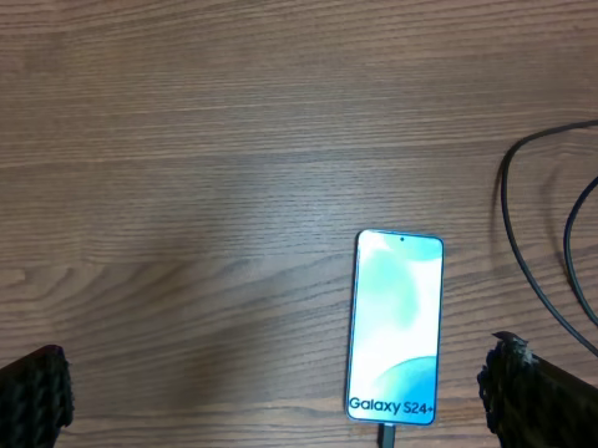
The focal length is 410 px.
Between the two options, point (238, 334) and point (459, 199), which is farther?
point (459, 199)

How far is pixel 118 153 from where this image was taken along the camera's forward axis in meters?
0.34

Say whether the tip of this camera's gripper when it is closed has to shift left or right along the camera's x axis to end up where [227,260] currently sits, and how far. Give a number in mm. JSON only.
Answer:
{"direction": "left", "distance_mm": 53}

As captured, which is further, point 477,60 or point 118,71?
point 477,60

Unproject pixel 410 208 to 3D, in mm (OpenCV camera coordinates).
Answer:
(98, -14, 370)

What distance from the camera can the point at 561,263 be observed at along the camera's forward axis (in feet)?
1.26

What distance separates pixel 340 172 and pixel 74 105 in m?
0.24

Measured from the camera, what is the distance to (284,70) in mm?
369

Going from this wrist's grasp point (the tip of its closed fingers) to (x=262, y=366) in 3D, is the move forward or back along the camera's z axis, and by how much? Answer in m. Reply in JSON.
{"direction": "forward", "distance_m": 0.244}

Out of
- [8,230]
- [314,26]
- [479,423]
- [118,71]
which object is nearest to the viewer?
[479,423]

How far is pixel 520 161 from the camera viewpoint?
0.39 m

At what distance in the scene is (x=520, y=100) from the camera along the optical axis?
0.40 metres

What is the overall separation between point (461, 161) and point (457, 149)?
1.1 cm

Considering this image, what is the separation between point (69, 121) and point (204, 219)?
148 millimetres

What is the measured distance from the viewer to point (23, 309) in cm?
31.7

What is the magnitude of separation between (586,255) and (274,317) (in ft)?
0.95

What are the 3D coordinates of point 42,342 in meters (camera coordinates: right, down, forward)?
(-0.212, 0.099, 0.316)

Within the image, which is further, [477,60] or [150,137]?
[477,60]

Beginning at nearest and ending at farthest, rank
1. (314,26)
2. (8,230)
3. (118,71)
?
(8,230) < (118,71) < (314,26)

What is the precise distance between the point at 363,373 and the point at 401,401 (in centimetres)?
3.9

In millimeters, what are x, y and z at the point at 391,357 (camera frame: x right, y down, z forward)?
(77, 112, 345)

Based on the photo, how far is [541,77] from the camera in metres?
0.40

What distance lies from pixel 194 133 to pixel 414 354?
0.27 m

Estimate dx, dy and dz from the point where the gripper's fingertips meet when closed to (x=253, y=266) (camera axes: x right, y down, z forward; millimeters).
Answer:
(-31, 3, 252)

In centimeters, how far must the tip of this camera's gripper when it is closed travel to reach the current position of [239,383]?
26.3

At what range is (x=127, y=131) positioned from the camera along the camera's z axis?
344 millimetres

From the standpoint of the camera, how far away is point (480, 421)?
0.08 meters
